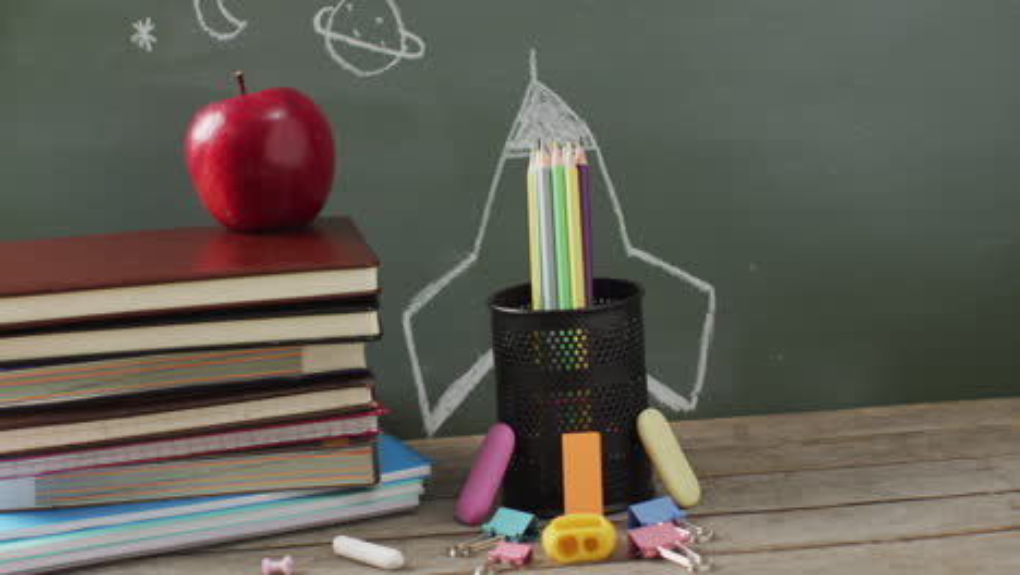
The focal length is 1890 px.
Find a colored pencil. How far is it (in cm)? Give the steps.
Position in the image: (561, 231)
Edge pixels: (554, 142), (565, 308)
Size in the image = √((565 − 554)² + (308 − 142)²) = 166 px
Actual size ≈ 7.7 cm
Depth = focal length × actual size / size in the image = 1890 × 7.7 / 166 = 87.7 cm
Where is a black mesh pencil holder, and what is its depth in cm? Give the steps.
Position in the image: (572, 390)
Edge pixels: (561, 512), (596, 279)
Size in the image = √((596 − 561)² + (512 − 279)²) = 236 px
Actual size ≈ 11.0 cm
Depth = focal length × actual size / size in the image = 1890 × 11.0 / 236 = 88.1 cm
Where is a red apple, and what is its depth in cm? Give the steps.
Position in the image: (262, 160)
Edge pixels: (186, 140), (332, 177)
Size in the image = √((332 − 186)² + (177 − 140)²) = 151 px
Actual size ≈ 7.3 cm
Depth = focal length × actual size / size in the image = 1890 × 7.3 / 151 = 91.4 cm
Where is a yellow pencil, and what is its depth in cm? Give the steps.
Position in the image: (574, 227)
Edge pixels: (569, 144), (578, 306)
Size in the image = √((578 − 569)² + (306 − 144)²) = 162 px
Actual size ≈ 7.4 cm
Depth = focal length × actual size / size in the image = 1890 × 7.4 / 162 = 86.3 cm
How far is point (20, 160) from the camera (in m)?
0.982
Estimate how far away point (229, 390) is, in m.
0.847
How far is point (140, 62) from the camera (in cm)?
98.4
